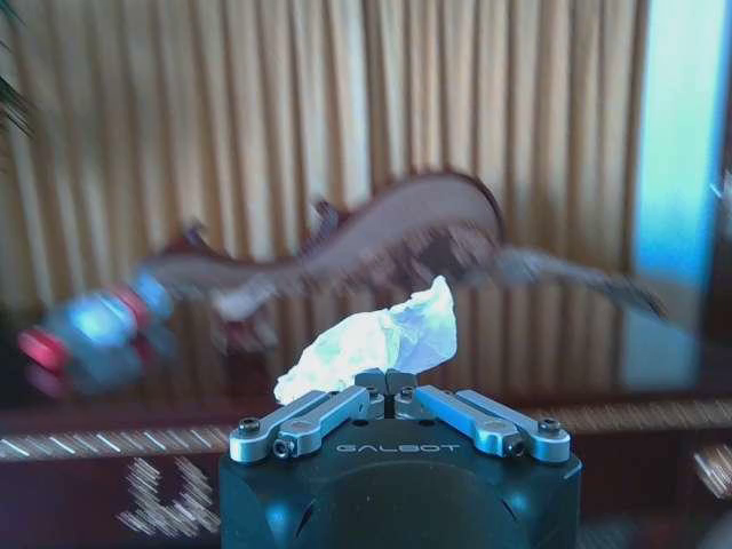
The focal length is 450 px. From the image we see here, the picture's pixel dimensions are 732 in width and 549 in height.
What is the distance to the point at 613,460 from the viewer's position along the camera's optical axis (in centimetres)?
43.3

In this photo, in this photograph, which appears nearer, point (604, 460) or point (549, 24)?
point (604, 460)

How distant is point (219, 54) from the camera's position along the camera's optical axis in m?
2.333

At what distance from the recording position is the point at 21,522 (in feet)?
1.401

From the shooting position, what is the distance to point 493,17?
7.819 ft

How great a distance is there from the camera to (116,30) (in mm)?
2289

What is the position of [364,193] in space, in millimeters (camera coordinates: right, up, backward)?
(12, 451, -2412)

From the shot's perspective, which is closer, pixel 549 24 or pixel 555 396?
pixel 555 396

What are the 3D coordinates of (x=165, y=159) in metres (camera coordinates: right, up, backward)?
(-1.073, 0.644, -2.426)

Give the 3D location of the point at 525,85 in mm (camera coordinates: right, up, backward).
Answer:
(898, 1059, -2450)

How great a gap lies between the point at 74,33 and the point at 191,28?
1.948ft

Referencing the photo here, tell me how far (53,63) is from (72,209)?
0.753 m

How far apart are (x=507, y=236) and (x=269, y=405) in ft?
7.728

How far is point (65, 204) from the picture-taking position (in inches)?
95.64

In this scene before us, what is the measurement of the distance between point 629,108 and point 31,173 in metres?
3.284

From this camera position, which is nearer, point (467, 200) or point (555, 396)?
point (555, 396)

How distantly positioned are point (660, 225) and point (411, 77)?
1.439 metres

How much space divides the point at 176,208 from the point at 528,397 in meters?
2.434

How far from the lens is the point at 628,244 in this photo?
2.561 metres

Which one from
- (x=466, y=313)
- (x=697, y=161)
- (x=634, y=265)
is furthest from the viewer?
(x=634, y=265)

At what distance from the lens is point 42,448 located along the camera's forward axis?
413 millimetres

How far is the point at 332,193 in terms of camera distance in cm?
248.0

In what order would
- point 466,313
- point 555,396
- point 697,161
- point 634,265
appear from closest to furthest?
1. point 555,396
2. point 466,313
3. point 697,161
4. point 634,265
